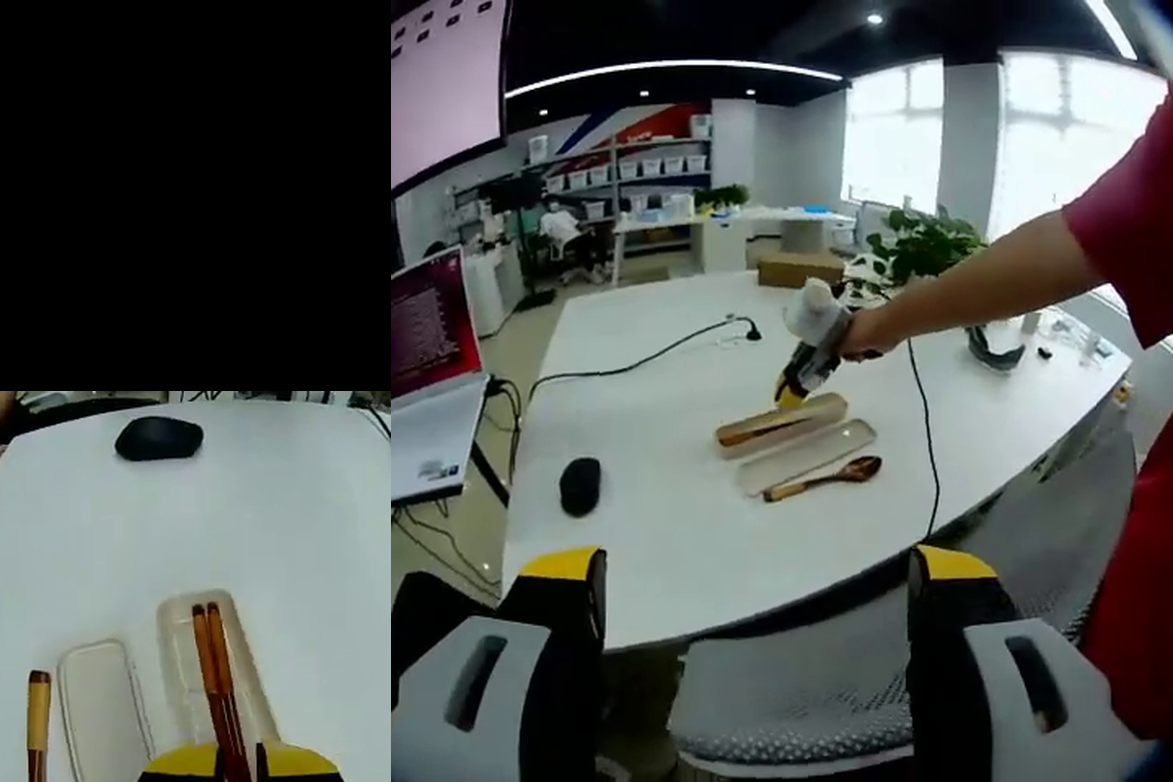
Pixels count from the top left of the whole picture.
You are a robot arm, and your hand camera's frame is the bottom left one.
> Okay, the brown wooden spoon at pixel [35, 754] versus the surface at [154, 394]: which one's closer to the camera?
the brown wooden spoon at pixel [35, 754]
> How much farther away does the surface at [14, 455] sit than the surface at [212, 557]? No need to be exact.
roughly 13 centimeters
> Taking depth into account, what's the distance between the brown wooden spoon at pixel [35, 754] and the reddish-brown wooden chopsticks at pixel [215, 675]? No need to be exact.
roughly 13 centimeters
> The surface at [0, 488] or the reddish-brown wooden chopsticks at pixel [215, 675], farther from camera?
the surface at [0, 488]
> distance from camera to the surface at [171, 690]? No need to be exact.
roughly 19 centimeters
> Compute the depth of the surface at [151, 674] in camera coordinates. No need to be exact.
roughly 20 centimeters
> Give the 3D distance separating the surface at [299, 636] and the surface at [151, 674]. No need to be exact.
roughly 10 centimeters
